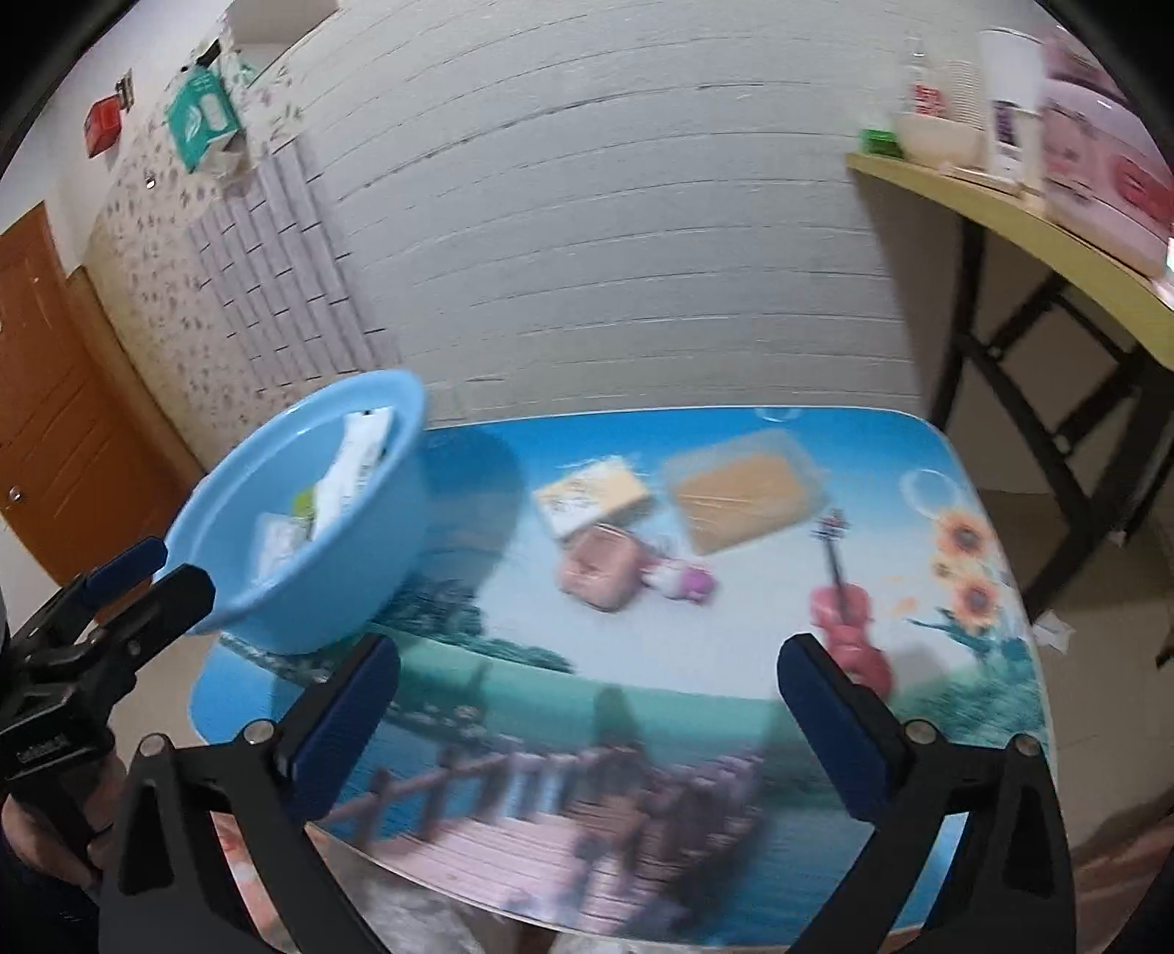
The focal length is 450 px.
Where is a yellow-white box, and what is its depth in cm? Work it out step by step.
Pixel: (590, 494)
Endpoints: (543, 514), (640, 476)
Apparent size = √((640 − 543)² + (514 − 476)²) = 104 px
Actual size ≈ 6.5 cm
Distance = focal length × actual size ÷ apparent size = 450 × 6.5 ÷ 104 = 28.1 cm
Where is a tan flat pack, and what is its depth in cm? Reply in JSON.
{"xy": [739, 500], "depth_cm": 26.4}
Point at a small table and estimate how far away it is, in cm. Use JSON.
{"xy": [661, 734], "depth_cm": 18.4}
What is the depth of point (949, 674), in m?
0.160
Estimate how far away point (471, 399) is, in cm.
94.6
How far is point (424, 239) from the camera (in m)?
0.680
